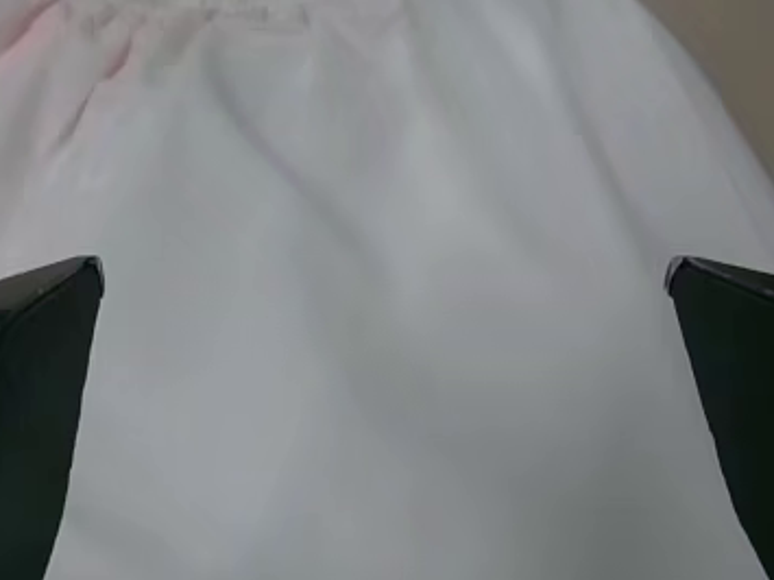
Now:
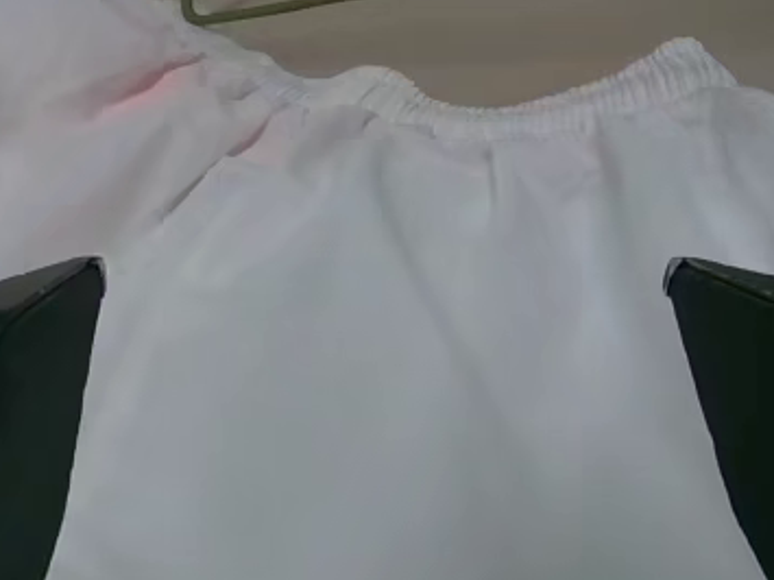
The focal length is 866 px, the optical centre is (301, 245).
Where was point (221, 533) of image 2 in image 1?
[139, 371]
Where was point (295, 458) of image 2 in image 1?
[184, 303]
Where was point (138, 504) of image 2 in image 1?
hidden
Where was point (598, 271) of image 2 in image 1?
[407, 93]
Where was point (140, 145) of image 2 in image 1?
[24, 89]
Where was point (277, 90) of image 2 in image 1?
[134, 7]
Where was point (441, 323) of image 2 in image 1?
[284, 170]
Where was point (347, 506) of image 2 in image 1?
[229, 327]
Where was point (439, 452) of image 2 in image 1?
[293, 269]
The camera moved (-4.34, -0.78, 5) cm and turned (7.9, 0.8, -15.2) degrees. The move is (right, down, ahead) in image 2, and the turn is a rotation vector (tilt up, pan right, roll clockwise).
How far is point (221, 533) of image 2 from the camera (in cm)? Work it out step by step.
In image 1: (139, 371)
Lens distortion: small
Corrected for the turn = (139, 371) rotated by (-7.9, -0.8, 15.2) degrees = (78, 445)
Disparity in x = 78 - 221 = -143 px
Pixels from centre = 78 - 301 = -223 px
Depth = (focal length * move right - pixels from centre * move ahead) / disparity = (866 * (-4.34) - (-223) * 5) / (-143) = (-3758.44 - (-1115)) / (-143) = -2643.44 / (-143) = 18.5 cm
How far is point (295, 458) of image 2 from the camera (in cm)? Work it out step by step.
In image 1: (184, 303)
Lens distortion: small
Corrected for the turn = (184, 303) rotated by (-7.9, -0.8, 15.2) degrees = (142, 388)
Disparity in x = 142 - 295 = -153 px
Pixels from centre = 142 - 301 = -159 px
Depth = (focal length * move right - pixels from centre * move ahead) / disparity = (866 * (-4.34) - (-159) * 5) / (-153) = (-3758.44 - (-795)) / (-153) = -2963.44 / (-153) = 19.4 cm
